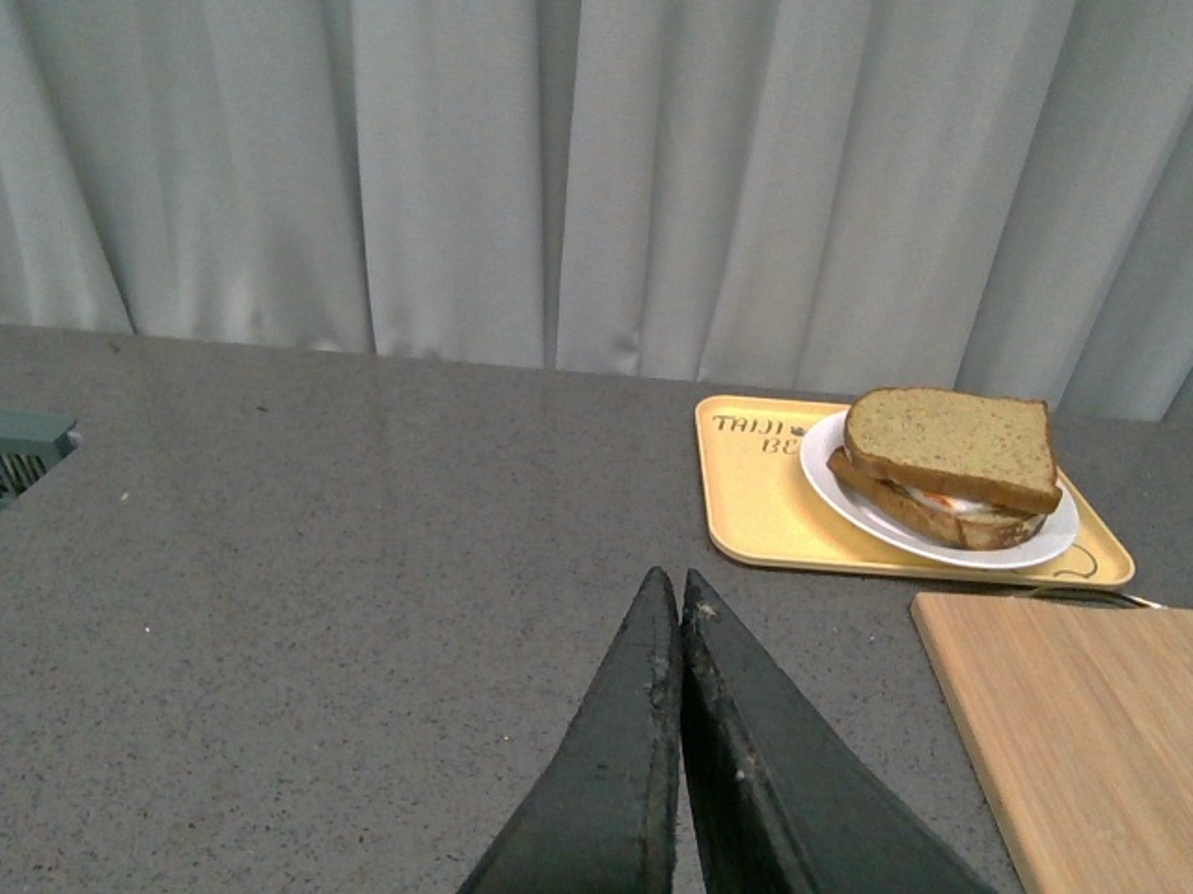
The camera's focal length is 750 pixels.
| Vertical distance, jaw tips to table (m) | 0.27 |
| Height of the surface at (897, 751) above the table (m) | 0.00 |
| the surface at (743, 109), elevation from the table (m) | 0.26 |
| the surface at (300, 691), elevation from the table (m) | 0.00 |
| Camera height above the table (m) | 0.34 |
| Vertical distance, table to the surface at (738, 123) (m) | 0.25 |
